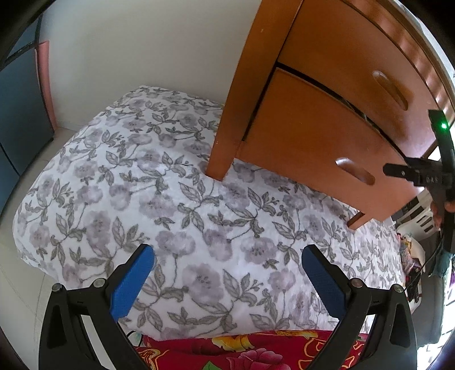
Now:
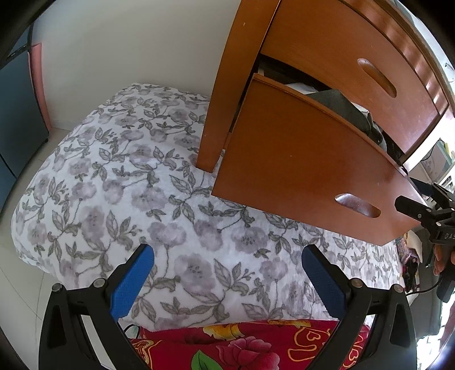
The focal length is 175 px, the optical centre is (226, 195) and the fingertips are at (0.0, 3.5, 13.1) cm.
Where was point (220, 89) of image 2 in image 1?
[235, 95]
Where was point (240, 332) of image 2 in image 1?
[250, 343]
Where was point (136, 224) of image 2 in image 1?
[143, 232]
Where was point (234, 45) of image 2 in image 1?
[251, 50]
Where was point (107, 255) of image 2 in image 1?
[113, 263]
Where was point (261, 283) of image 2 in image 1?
[269, 294]
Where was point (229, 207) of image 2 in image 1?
[239, 217]
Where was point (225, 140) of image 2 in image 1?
[237, 148]
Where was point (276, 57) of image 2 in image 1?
[291, 65]
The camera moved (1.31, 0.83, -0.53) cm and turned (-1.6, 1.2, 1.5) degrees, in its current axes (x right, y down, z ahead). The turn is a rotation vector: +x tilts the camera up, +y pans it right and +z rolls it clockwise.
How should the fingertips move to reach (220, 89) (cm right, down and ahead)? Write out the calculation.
Same point in image 1: (235, 95)
Lens distortion: too large to triangulate
Depth by eye ≈ 23.3 cm
Right of the camera ≈ -1.0 cm
Down from the camera ≈ -16.2 cm
Offset = (right, down, depth) − fingertips = (-1.0, -16.2, 23.3) − (0.0, 3.5, 13.1) = (-1.0, -19.7, 10.2) cm
Between the fingers? no
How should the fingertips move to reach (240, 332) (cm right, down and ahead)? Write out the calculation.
Same point in image 1: (250, 343)
Lens distortion: too large to triangulate
Depth by eye ≈ 15.9 cm
Right of the camera ≈ 1.6 cm
Down from the camera ≈ 16.0 cm
Offset = (right, down, depth) − fingertips = (1.6, 16.0, 15.9) − (0.0, 3.5, 13.1) = (1.6, 12.5, 2.8) cm
Between the fingers? no
